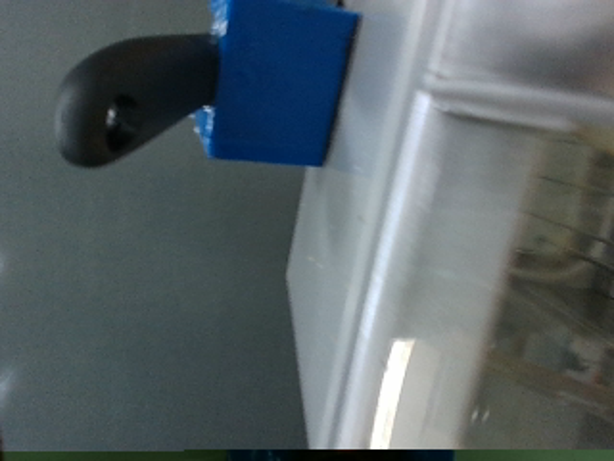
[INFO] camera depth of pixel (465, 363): 11 cm
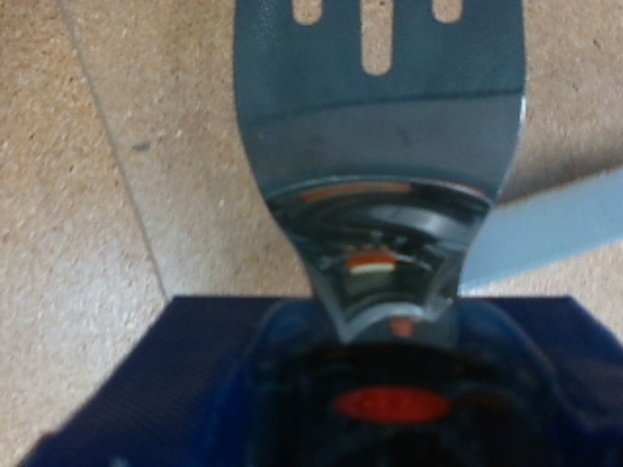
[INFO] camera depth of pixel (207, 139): 25 cm
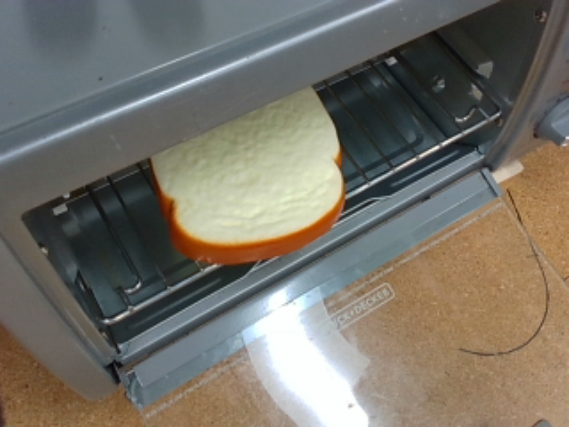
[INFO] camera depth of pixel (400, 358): 40 cm
